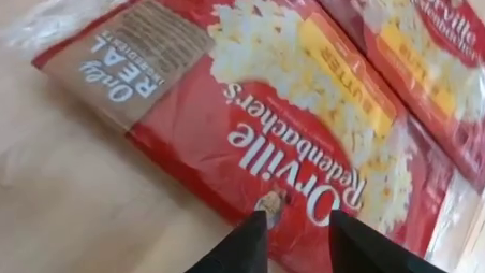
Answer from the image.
Measure the sideways offset of the top popcorn bag at (x=401, y=10) from the jaws.

0.060 metres right

Along the gripper's pointing direction, would the top popcorn bag at (x=401, y=10) lie beyond a 0.056 metres advance?

yes

